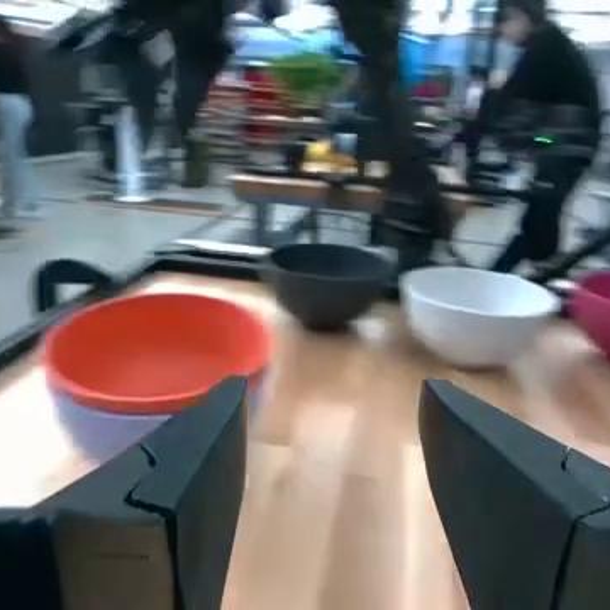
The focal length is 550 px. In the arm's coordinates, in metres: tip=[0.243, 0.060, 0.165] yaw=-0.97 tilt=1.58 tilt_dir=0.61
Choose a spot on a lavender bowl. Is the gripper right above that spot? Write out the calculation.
Lavender bowl: at (114, 422)
Where the gripper would land: below the image
Error right in the image ≈ -0.099 m
Error up in the image ≈ 0.149 m
Image right, in the arm's axes = (cos(yaw), sin(yaw)) = (cos(-0.97), sin(-0.97)) = (0.565, -0.825)
Image up, in the arm's axes = (-sin(yaw), cos(yaw)) = (0.825, 0.565)
Move = error right · image right + error up · image up = -0.099 · (0.565, -0.825) + 0.149 · (0.825, 0.565) = (0.067, 0.166) m
New position = tip + move = (0.243, 0.060) + (0.067, 0.166) = (0.310, 0.226) m
Length of the move = √(0.067² + 0.166²) = 0.179 m
Lined up (within 0.02 m)? 0.179 ≥ 0.02, so no
